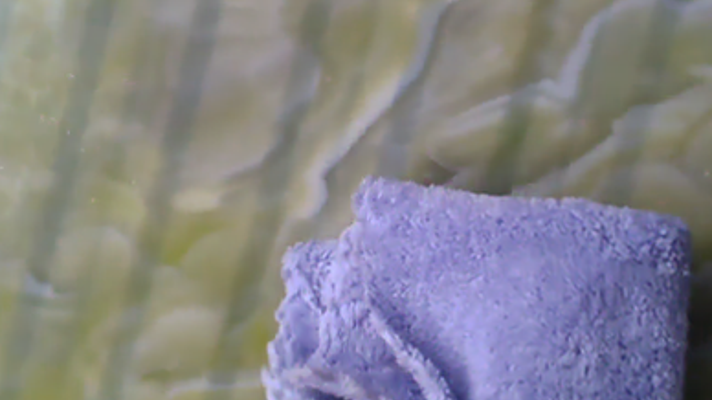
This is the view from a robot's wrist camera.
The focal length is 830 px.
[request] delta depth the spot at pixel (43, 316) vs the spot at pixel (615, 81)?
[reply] 45 millimetres
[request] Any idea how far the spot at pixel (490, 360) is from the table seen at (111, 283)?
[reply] 166 millimetres
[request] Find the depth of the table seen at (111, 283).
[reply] 321 millimetres
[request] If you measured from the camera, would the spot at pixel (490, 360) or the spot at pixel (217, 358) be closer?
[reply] the spot at pixel (490, 360)
